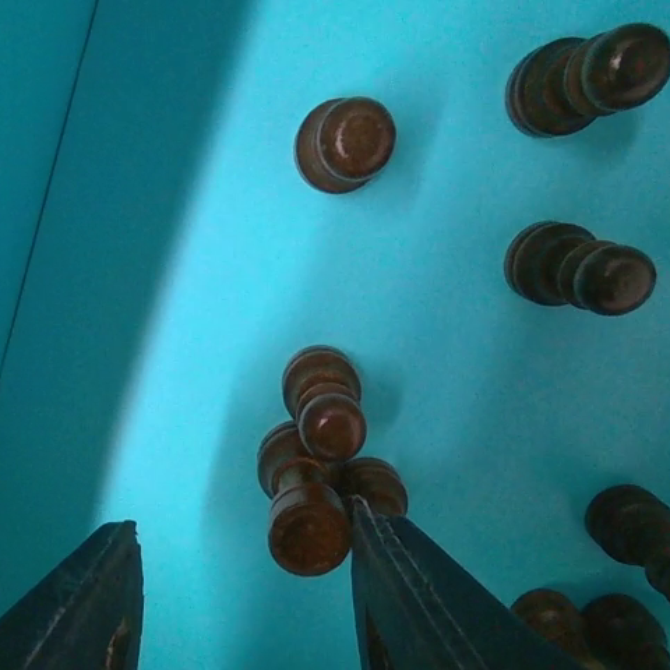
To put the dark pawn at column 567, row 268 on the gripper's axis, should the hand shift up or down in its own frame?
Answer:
Up.
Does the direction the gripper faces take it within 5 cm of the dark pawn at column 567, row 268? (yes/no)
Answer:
No.
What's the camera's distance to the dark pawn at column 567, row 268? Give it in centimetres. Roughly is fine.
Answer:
Approximately 10 cm.
